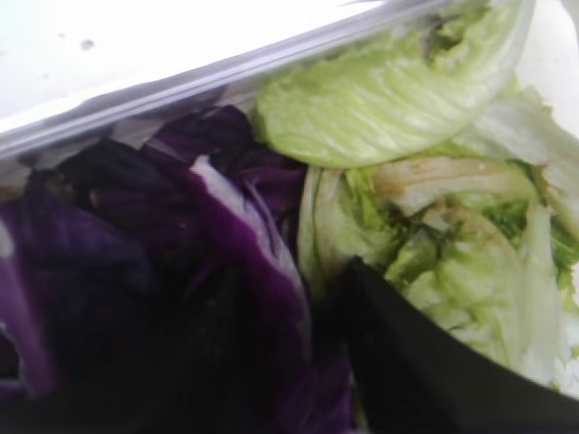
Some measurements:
The gripper is, relative to the lettuce located at (389, 118) in this image, on the left.
Horizontally, the gripper falls on this side of the cabbage located at (235, 235) in the photo: right
Sliding the cabbage located at (235, 235) over to the lettuce located at (389, 118) would move it in the image in this vertical direction: up.
